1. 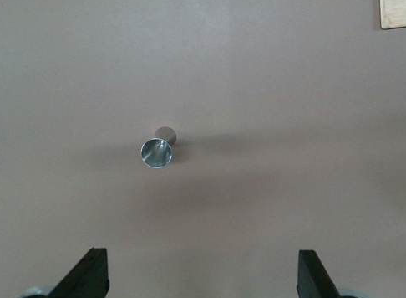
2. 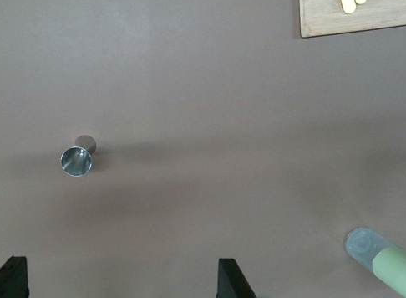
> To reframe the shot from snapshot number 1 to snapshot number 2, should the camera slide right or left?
right
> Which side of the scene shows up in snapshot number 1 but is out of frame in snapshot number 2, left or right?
left
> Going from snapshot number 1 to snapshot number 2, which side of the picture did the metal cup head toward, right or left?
left
